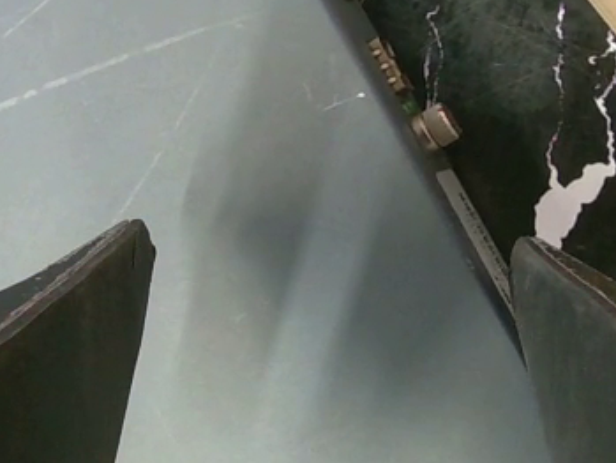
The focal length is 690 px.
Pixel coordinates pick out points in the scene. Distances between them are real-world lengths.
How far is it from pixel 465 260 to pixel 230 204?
0.187ft

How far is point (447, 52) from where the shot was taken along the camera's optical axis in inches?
7.20

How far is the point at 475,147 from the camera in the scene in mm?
184

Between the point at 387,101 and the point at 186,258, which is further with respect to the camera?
the point at 186,258

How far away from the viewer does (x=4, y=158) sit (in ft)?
0.632

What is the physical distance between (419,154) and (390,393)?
53 millimetres

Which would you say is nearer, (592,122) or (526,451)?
(526,451)

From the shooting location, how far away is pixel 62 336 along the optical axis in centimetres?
10.6

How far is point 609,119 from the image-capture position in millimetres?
170

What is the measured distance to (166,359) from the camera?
180mm

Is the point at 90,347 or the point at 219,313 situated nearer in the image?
the point at 90,347

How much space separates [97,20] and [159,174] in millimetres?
43

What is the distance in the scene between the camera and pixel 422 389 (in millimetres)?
154

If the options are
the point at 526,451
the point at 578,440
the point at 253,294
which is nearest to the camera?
the point at 578,440

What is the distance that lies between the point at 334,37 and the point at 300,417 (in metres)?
0.088

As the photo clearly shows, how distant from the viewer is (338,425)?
0.535ft

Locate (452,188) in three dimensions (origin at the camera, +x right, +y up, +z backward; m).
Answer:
(0.034, 0.010, -0.162)

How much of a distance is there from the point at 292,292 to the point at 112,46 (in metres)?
0.077

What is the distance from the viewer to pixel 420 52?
185 millimetres

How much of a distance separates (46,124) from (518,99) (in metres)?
0.125

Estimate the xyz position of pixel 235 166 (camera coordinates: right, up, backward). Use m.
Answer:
(-0.017, 0.015, -0.164)

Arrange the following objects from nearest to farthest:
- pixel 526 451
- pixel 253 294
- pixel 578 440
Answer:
pixel 578 440 → pixel 526 451 → pixel 253 294

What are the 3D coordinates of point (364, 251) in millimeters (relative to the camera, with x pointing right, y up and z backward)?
(13, -4, -155)
